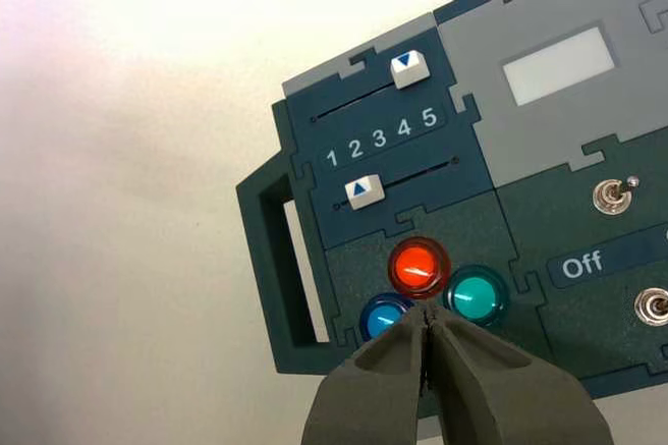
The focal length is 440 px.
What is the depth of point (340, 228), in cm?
24.0
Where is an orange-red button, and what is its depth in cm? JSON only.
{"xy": [420, 265], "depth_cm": 21.9}
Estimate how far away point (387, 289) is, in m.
0.228
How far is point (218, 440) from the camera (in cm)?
34.4
